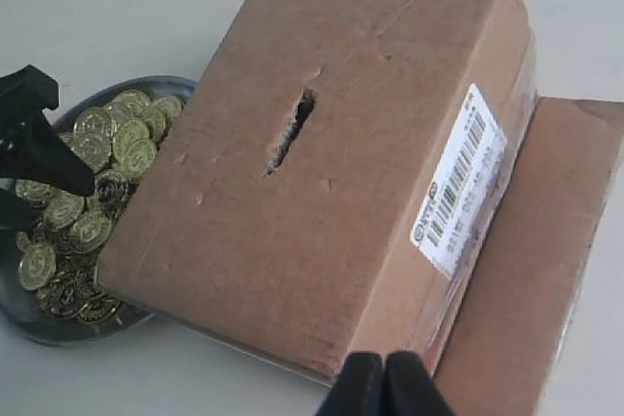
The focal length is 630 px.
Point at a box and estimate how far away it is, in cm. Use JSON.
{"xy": [307, 219], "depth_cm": 25.6}
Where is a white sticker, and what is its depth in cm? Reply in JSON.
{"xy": [466, 172], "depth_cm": 27.6}
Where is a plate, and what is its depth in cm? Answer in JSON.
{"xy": [17, 302], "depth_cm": 42.2}
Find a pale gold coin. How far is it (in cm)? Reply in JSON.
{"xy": [37, 268], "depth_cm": 42.8}
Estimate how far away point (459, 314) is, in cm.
32.8
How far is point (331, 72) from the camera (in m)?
0.29
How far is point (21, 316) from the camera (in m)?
0.41
